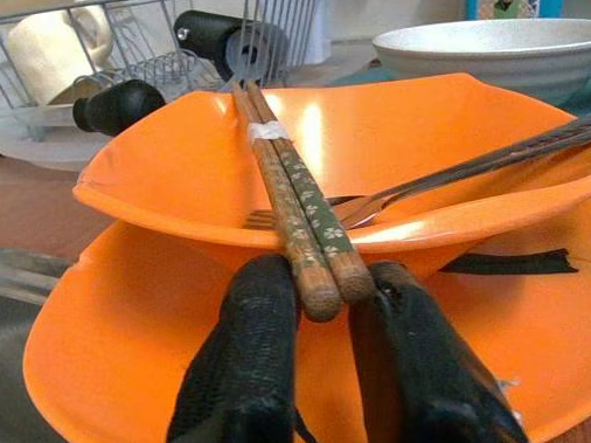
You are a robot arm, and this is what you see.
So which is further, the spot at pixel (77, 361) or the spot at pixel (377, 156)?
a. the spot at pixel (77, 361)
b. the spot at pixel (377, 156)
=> b
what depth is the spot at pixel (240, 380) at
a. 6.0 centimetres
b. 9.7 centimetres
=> a
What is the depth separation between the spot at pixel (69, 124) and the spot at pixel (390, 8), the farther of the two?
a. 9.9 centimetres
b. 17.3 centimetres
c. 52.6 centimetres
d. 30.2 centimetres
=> d
